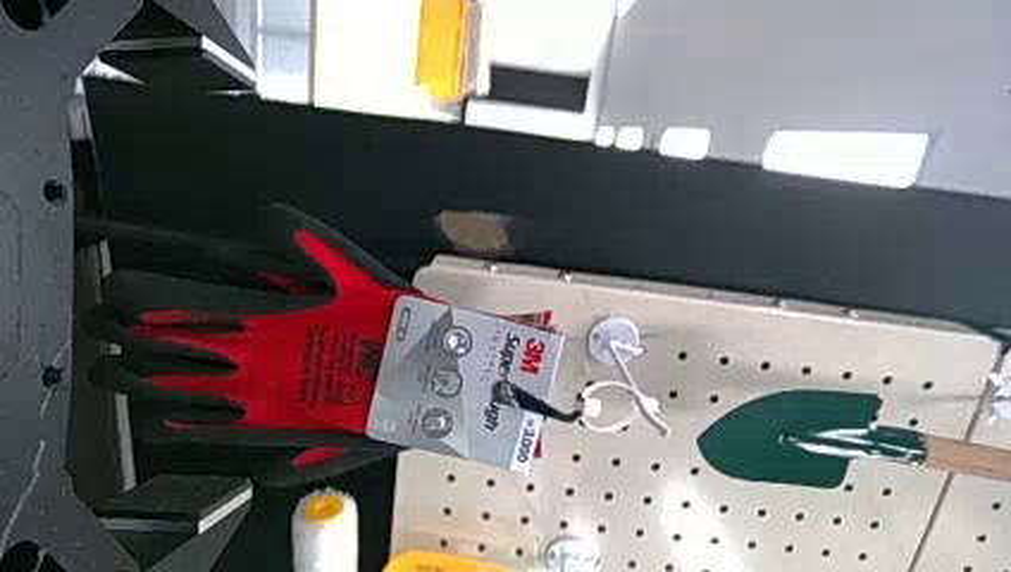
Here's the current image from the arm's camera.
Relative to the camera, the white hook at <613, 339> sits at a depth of 34.2 centimetres.
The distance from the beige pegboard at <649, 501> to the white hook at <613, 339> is 13.5 centimetres.
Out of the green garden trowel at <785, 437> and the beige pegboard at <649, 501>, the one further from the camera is the beige pegboard.
